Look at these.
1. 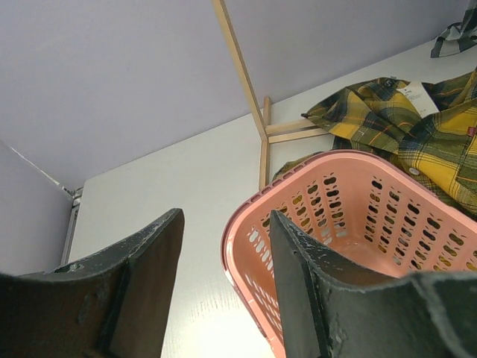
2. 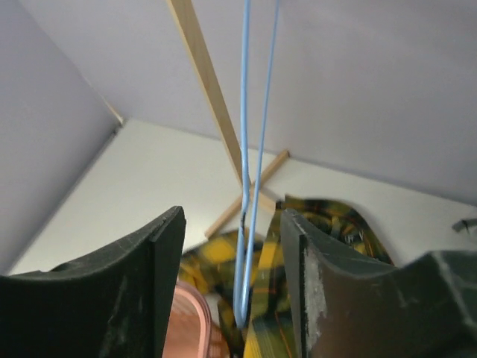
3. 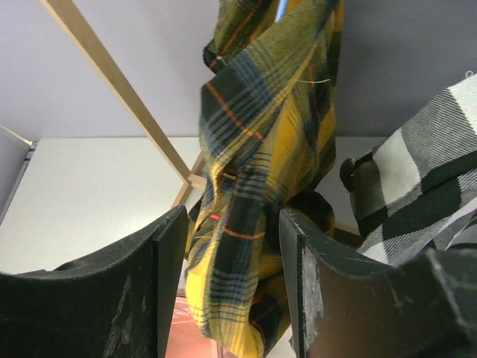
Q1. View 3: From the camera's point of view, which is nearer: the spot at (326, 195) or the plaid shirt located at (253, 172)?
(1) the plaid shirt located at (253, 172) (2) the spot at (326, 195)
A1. 1

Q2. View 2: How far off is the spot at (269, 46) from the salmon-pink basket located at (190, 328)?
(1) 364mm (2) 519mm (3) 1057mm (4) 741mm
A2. 2

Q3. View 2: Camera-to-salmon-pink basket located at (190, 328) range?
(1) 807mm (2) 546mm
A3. 2

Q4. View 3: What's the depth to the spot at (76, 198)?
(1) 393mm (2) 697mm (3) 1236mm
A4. 2

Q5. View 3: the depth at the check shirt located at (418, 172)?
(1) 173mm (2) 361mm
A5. 1

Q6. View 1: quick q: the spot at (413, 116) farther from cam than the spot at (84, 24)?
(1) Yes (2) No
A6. 2

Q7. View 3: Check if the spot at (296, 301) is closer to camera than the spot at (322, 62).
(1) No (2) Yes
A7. 2

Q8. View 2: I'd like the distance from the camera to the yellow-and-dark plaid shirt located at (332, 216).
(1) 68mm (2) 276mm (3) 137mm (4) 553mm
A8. 4

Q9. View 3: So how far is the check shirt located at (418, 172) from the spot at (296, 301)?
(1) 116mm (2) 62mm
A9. 1

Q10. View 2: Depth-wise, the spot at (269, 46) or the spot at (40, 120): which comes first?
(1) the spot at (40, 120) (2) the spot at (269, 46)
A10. 2

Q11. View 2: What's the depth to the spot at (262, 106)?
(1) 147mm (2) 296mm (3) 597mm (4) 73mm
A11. 3

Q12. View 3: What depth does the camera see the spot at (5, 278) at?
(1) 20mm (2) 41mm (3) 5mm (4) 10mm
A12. 2

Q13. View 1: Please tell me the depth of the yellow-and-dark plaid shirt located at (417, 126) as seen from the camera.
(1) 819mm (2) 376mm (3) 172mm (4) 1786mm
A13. 2

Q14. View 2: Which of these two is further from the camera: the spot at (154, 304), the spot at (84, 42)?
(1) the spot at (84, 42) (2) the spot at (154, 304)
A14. 1

